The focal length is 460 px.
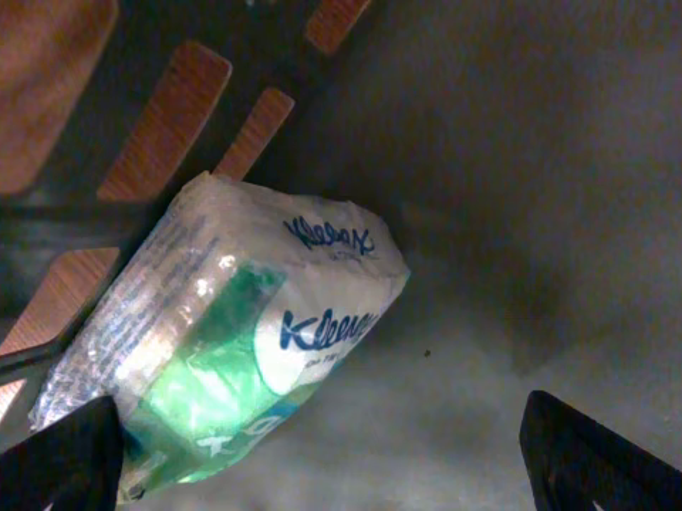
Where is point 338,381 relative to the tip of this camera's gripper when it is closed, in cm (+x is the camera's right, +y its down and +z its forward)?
(0.4, -0.2, 2.4)

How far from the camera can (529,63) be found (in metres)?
0.097

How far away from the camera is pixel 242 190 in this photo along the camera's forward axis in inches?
3.15

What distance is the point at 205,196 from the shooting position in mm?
78

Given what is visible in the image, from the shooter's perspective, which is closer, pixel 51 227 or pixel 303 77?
pixel 51 227

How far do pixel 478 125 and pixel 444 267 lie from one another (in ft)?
0.106

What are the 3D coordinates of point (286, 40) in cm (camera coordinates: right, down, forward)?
(-1.0, -3.8, 8.2)

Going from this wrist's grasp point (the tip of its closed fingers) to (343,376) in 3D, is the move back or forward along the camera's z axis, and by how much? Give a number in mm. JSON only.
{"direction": "forward", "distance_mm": 23}

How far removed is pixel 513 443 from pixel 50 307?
4.08 inches

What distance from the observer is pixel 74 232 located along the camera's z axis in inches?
2.81

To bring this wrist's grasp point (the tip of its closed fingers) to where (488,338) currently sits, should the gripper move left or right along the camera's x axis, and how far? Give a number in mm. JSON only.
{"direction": "right", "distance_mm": 38}

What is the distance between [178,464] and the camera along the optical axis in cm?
8.5

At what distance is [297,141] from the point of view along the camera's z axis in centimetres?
10.6

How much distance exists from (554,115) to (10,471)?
11.5cm

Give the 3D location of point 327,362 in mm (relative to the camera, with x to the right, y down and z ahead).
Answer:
(-3, 19, 84)

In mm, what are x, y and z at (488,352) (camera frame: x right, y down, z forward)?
(34, 23, 108)

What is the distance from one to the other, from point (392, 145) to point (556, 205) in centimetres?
3.8

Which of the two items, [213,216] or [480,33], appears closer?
[213,216]

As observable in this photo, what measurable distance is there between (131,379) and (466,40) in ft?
0.313

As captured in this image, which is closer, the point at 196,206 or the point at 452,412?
the point at 196,206

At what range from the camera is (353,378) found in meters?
0.117

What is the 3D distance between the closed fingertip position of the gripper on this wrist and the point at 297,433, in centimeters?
3.3

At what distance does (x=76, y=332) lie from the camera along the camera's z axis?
0.295 ft

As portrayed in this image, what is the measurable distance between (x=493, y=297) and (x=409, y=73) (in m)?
0.054

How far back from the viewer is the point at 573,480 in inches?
2.95
